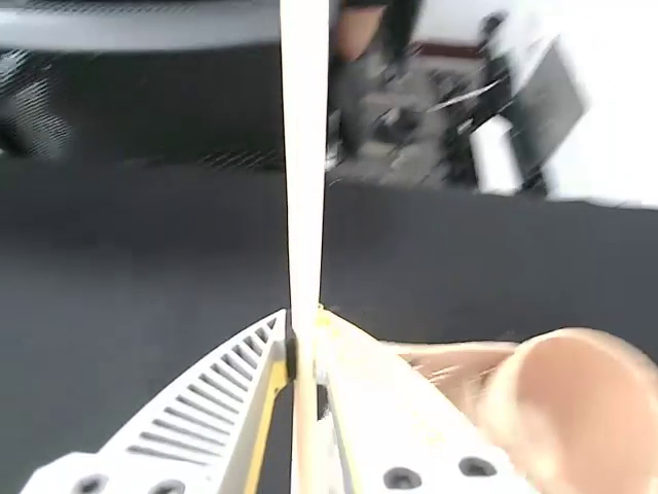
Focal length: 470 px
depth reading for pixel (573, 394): 253 millimetres
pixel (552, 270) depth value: 464 millimetres
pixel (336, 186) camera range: 484 millimetres
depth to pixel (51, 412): 341 millimetres
